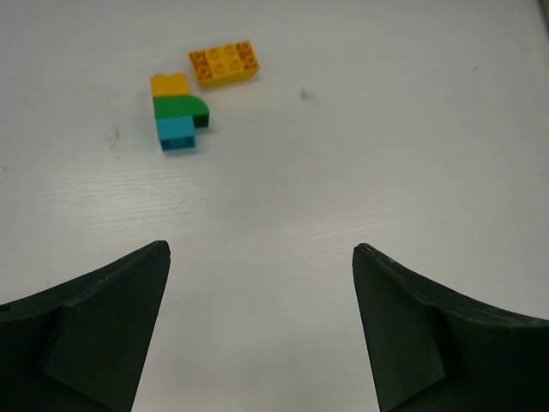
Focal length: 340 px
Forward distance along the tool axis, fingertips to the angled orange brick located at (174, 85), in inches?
7.7 in in the pointing direction.
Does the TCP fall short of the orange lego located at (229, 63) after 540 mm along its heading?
No.
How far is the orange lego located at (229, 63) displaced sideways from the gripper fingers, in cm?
3.7 cm left.
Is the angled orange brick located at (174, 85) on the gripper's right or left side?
That's left.
